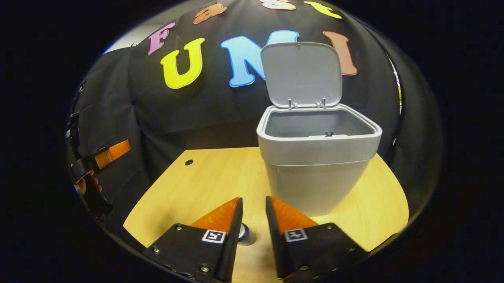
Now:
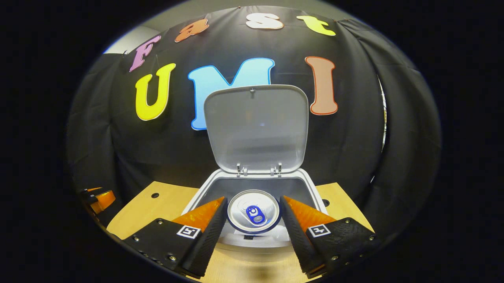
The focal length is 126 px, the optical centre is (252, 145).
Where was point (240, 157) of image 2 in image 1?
[290, 95]
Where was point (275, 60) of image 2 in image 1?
[298, 32]
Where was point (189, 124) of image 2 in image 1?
[227, 83]
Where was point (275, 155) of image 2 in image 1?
[318, 94]
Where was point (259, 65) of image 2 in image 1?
[286, 35]
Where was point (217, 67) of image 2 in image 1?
[248, 37]
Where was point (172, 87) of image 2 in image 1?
[205, 56]
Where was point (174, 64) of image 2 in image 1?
[202, 38]
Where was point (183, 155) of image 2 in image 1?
[220, 115]
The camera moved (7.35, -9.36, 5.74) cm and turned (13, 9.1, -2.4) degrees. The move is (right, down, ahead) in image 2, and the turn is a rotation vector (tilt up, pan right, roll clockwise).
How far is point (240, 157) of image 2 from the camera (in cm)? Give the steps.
Match in image 1: (290, 95)
Lens distortion: too large to triangulate
Depth ≈ 24.1 cm
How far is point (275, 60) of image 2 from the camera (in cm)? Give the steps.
Match in image 1: (298, 32)
Lens distortion: too large to triangulate
Depth ≈ 36.8 cm
